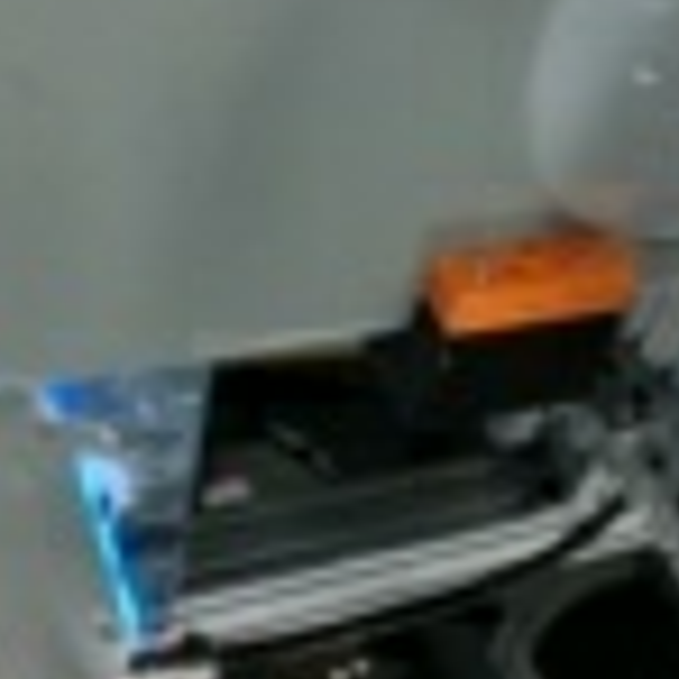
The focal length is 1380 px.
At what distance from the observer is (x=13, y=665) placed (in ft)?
1.331

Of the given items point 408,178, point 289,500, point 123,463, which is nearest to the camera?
point 408,178

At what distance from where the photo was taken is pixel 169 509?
55.3 cm

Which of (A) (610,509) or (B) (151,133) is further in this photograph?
(A) (610,509)

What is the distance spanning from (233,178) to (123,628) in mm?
208

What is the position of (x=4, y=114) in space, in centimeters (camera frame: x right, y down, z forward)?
(-6.6, -4.4, 28.3)

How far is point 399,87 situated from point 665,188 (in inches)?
3.28

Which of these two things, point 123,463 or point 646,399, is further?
point 646,399

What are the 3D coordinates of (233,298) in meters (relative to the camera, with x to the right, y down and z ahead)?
(-0.026, -0.010, 0.340)

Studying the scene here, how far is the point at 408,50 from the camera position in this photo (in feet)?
1.020

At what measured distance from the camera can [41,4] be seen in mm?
271

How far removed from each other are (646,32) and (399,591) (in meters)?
0.454

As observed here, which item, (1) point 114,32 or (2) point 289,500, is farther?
(2) point 289,500

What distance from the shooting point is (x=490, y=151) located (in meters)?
0.341

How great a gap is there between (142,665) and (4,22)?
13.91 inches

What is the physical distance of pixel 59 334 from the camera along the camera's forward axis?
327 millimetres

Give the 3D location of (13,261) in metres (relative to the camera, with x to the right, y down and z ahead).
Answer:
(-0.070, -0.017, 0.308)

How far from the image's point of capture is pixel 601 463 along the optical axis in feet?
2.467

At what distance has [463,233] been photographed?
35.7cm

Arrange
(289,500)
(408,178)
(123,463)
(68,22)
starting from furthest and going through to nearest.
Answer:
(289,500), (123,463), (408,178), (68,22)

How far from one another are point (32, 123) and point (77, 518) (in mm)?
210

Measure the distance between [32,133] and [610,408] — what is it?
0.504 meters

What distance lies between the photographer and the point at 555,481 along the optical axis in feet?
2.551
